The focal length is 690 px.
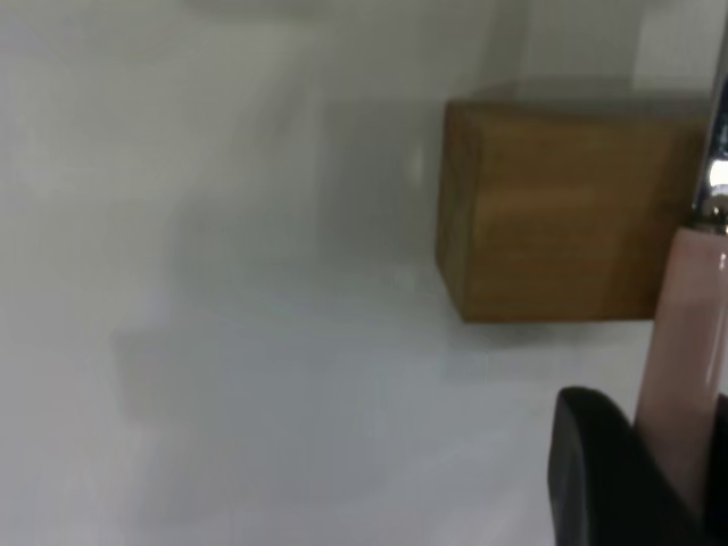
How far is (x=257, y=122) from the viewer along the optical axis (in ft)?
0.45

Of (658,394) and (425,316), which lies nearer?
(658,394)

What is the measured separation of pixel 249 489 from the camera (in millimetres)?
171

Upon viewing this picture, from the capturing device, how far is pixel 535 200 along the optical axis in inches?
4.44

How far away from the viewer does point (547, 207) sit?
113 millimetres

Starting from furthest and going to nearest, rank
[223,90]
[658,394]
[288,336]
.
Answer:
[288,336]
[223,90]
[658,394]

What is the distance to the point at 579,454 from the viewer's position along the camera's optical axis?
105 mm

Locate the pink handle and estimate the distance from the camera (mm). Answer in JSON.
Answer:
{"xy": [683, 377], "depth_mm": 109}

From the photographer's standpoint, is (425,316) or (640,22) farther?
(425,316)

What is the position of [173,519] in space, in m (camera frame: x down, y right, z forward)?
(0.058, -0.048, 0.172)

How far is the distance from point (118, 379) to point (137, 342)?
1.0 cm

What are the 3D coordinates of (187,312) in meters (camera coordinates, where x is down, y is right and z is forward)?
(0.007, -0.040, 0.151)

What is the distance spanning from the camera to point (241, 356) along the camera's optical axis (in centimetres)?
15.6

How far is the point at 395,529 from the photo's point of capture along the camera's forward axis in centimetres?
17.6

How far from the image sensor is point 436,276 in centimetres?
15.3

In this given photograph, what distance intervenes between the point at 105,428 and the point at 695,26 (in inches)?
5.95
